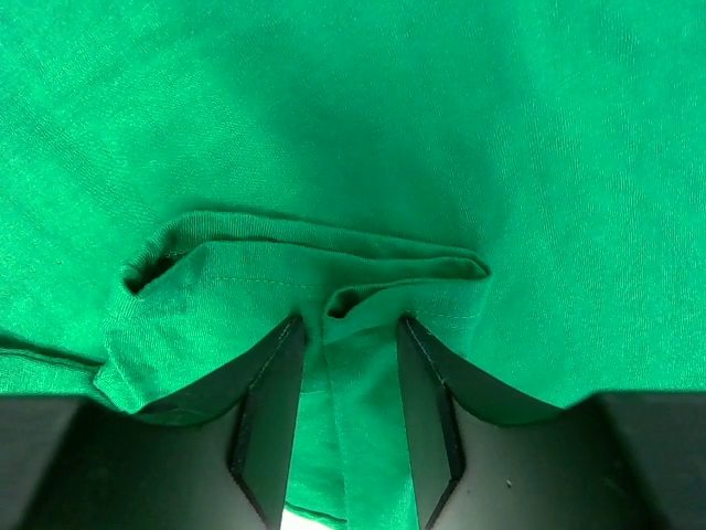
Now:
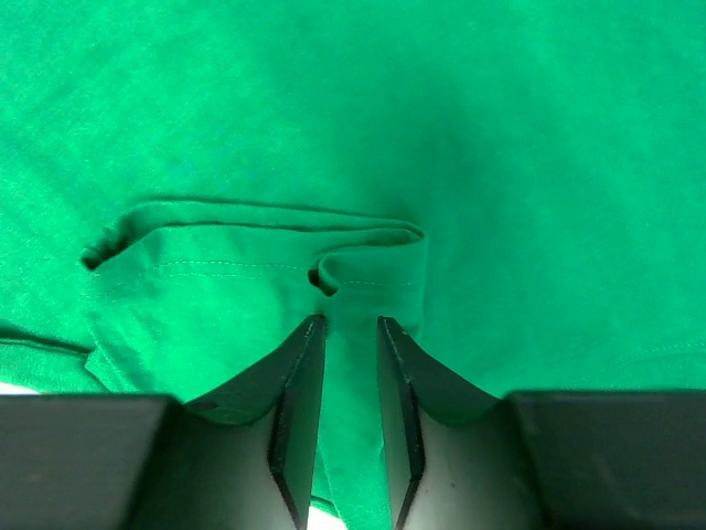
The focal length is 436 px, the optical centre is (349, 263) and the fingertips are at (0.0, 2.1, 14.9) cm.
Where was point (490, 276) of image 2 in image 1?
[545, 310]
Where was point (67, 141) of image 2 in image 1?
[104, 133]
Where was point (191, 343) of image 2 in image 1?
[216, 362]
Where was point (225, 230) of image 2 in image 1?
[279, 248]
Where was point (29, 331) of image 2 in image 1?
[26, 339]
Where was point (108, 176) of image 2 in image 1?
[148, 176]
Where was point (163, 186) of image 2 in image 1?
[213, 193]
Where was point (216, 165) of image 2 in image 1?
[279, 176]
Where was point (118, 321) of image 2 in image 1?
[140, 338]
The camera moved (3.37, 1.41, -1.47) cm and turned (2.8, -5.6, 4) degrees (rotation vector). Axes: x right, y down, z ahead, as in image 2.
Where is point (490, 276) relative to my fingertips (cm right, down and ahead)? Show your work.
In image 1: (545, 310)
Lens distortion: small
Without the rotation = (545, 310) rotated by (-2.8, 5.6, -4) degrees = (604, 319)
Disparity in x = 604 - 490 = 114 px
Pixels from centre = 604 - 349 = 255 px
Depth = (focal length * move right - pixels from centre * move ahead) / disparity = (436 * 3.37 - 255 * (-1.47)) / 114 = (1469.32 - (-374.85)) / 114 = 1844.17 / 114 = 16.2 cm
Right of the camera = (x - centre x) * depth / focal length = (490 - 349) * 16.2 / 436 = 5.2 cm
Down from the camera = (y - centre y) * depth / focal length = (276 - 263) * 16.2 / 436 = 0.5 cm
Offset = (right, down, depth) - fingertips = (5.2, 0.5, 16.2) - (0.0, 2.1, 14.9) = (5.2, -1.6, 1.3) cm
Is that point where the fingertips would close? no
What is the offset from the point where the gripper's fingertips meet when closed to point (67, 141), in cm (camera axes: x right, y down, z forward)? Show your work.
In image 1: (104, 133)
Lens distortion: small
Without the rotation = (104, 133) rotated by (-2.8, 5.6, -4) degrees = (153, 176)
Disparity in x = 153 - 67 = 86 px
Pixels from centre = 153 - 349 = -196 px
Depth = (focal length * move right - pixels from centre * move ahead) / disparity = (436 * 3.37 - (-196) * (-1.47)) / 86 = (1469.32 - 288.12) / 86 = 1181.2 / 86 = 13.7 cm
Right of the camera ~ -9.0 cm
Down from the camera ~ -3.9 cm
Offset = (right, down, depth) - fingertips = (-9.0, -3.9, 13.7) - (0.0, 2.1, 14.9) = (-9.0, -6.0, -1.2) cm
Is that point where the fingertips would close? no
